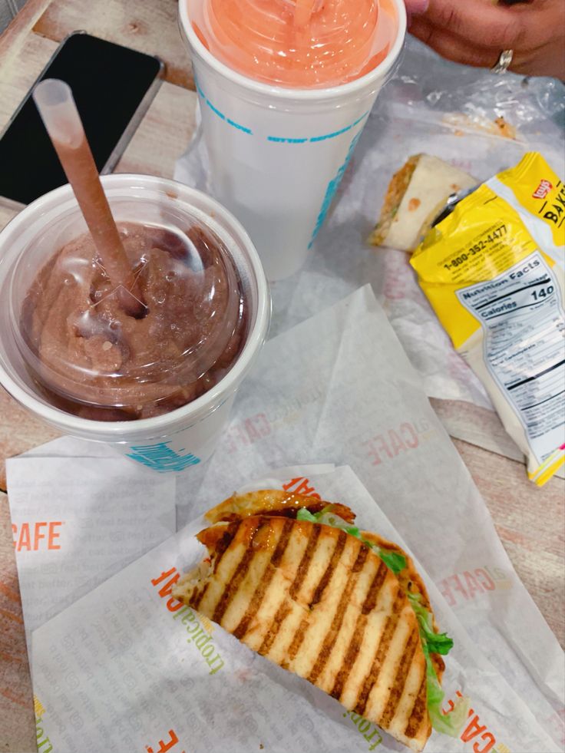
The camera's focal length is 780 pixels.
Question: How far is the spot at [444, 620] away from the orange straw at [88, 186] in metres?
Answer: A straight line from the spot at [444, 620] to the orange straw at [88, 186] would be 0.300 meters long.

Question: The grilled panini sandwich at [320, 605] to the tortilla wrap piece at [417, 200], how far in metres?
Answer: A straight line from the grilled panini sandwich at [320, 605] to the tortilla wrap piece at [417, 200] would be 0.257 meters long.

Question: Which sits closer to the camera, the spot at [462, 206] or the orange straw at [88, 186], in this frame?
Answer: Between the spot at [462, 206] and the orange straw at [88, 186], the one closer to the camera is the orange straw at [88, 186].

Question: How far back from the lens is the grilled panini sandwich at [320, 605] in metres?
Answer: Along the camera's viewing axis, the grilled panini sandwich at [320, 605] is 0.430 meters out.

Question: Looking at this photo, would you say the tortilla wrap piece at [417, 200] is nearer to the camera than the domed plastic lid at [123, 343]?
Answer: no

Question: Could you tell me how far apart the spot at [479, 529] and the domed plastic lid at [123, 343] really are in metres?
Answer: distance from the spot at [479, 529] to the domed plastic lid at [123, 343] is roughly 0.235 meters

